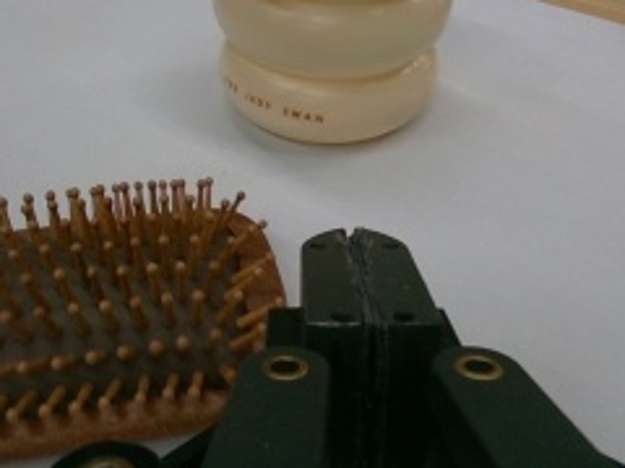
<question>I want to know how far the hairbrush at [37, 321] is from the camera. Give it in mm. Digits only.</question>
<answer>160</answer>
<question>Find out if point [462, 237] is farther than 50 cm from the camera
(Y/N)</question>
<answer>N</answer>
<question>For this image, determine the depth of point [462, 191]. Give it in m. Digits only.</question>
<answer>0.237</answer>
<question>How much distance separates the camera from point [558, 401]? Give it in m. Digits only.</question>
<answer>0.170</answer>
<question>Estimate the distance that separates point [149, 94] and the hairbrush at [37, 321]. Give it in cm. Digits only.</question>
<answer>15.7</answer>
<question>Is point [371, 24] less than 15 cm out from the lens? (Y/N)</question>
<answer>N</answer>
